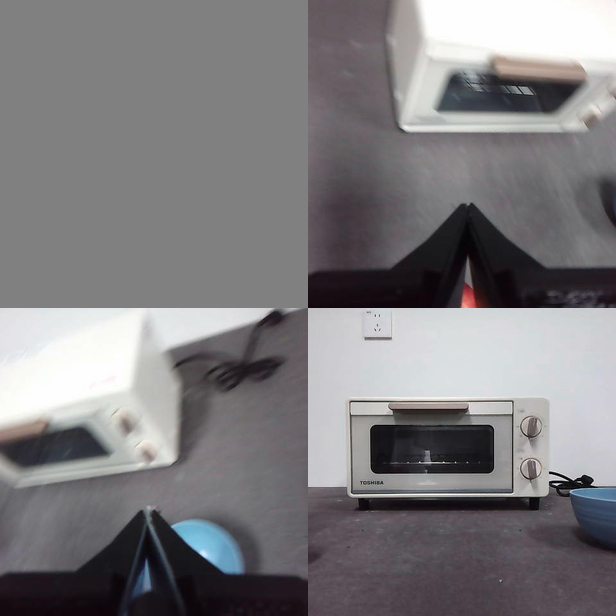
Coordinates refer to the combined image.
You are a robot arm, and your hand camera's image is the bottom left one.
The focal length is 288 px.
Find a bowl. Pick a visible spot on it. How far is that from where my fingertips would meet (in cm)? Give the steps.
Where the fingertips would meet: pixel (148, 516), depth ≈ 13.4 cm
Bowl: pixel (211, 547), depth ≈ 39.0 cm
Forward = object depth - fingertip depth = 39.0 - 13.4 = 25.6 cm
Right of the fingertips ≈ 8.4 cm
Down from the fingertips ≈ 9.1 cm
Straight-line distance = √(forward² + right² + down²) = √(25.6² + 8.4² + 9.1²) = 28.4 cm
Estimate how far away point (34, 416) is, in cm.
41.9
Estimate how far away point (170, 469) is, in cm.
52.5
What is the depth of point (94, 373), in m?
0.406
